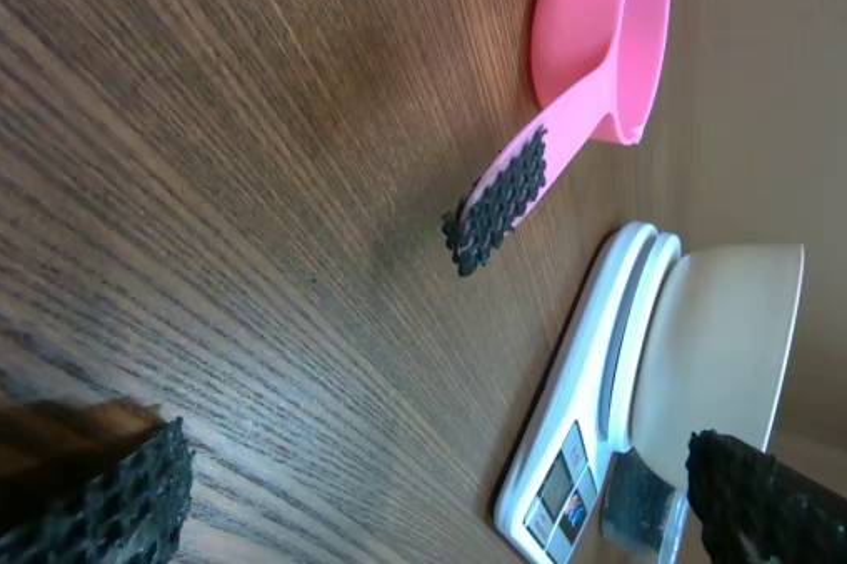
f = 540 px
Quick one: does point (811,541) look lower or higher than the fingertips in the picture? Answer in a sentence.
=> Point (811,541) is lower in the picture.
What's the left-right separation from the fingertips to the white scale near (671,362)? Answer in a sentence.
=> In the left-right direction, the white scale is displaced from the claw by 11.5 centimetres to the right.
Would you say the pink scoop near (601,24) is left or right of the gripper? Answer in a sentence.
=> For alignment with the pink scoop, the direction of travel is right.
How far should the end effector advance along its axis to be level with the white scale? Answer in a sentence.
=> In the pointing direction, the distance still to close between the jaws and the white scale is 16.0 centimetres.
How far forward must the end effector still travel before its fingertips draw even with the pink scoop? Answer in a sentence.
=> The remaining forward travel before the fingers are even with the pink scoop is 10.8 centimetres.
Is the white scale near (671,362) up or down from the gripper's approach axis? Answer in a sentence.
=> For pointing at the white scale near (671,362), the required vertical shift in the gripper frame is down.
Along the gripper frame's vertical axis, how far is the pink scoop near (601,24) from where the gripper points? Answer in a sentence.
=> The gripper's vertical error to the pink scoop near (601,24), expressed in its own frame, is 6.6 centimetres up.
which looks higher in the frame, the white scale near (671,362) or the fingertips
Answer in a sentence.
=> The white scale near (671,362) is higher in the frame.
